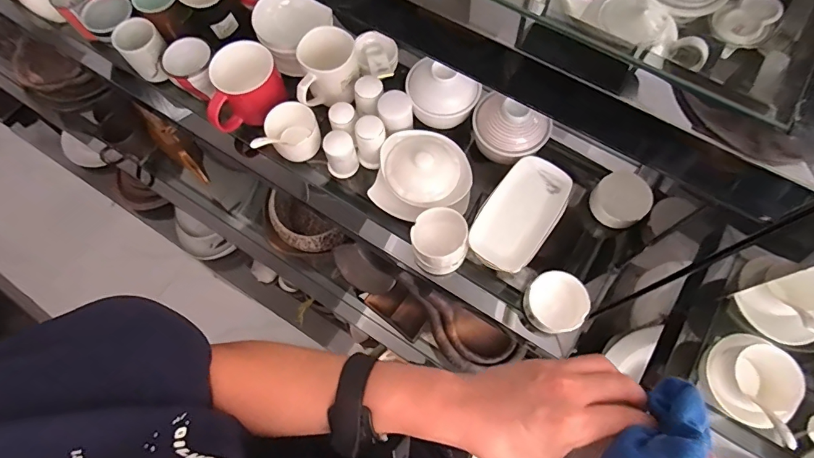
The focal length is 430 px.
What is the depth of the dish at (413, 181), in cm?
60.4
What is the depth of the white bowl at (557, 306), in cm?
56.9
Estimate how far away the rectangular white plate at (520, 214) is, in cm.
56.1
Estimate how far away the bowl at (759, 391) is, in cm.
50.6
